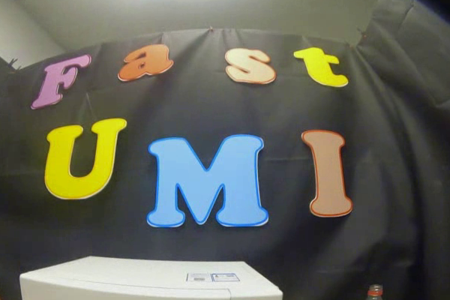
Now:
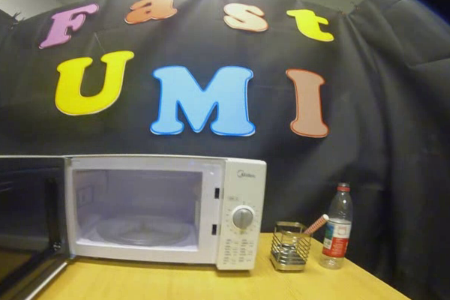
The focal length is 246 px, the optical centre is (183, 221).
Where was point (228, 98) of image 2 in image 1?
[235, 179]
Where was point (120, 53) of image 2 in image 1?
[112, 121]
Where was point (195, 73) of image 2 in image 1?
[196, 147]
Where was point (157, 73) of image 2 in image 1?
[153, 148]
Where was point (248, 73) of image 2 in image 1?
[258, 143]
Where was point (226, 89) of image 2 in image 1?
[233, 167]
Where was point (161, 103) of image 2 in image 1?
[159, 188]
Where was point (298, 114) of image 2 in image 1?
[318, 190]
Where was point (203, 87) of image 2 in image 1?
[206, 165]
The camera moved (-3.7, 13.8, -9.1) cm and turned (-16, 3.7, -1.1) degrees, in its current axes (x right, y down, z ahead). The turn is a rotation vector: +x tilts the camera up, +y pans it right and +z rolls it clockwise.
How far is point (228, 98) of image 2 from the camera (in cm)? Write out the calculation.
Match in image 1: (235, 179)
Lens distortion: too large to triangulate
Estimated depth ≈ 69.3 cm
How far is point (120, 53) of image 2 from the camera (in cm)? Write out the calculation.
Match in image 1: (112, 121)
Lens distortion: too large to triangulate
Estimated depth ≈ 68.5 cm
